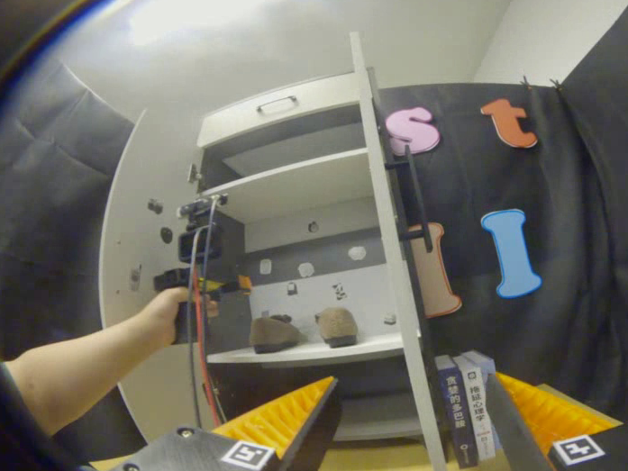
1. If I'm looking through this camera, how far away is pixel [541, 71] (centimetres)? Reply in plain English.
Pixel [541, 71] lies at roughly 98.5 cm from the camera.
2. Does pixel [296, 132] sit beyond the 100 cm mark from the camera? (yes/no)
no
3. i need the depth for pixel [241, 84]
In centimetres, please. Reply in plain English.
The range from the camera to pixel [241, 84] is 172.0 cm.
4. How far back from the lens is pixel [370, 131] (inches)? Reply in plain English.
The estimated depth of pixel [370, 131] from the camera is 12.2 in.
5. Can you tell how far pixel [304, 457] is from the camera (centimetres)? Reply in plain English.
Along the camera's viewing axis, pixel [304, 457] is 7.8 cm out.
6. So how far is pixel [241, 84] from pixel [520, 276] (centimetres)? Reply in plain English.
The distance of pixel [241, 84] from pixel [520, 276] is about 205.4 cm.
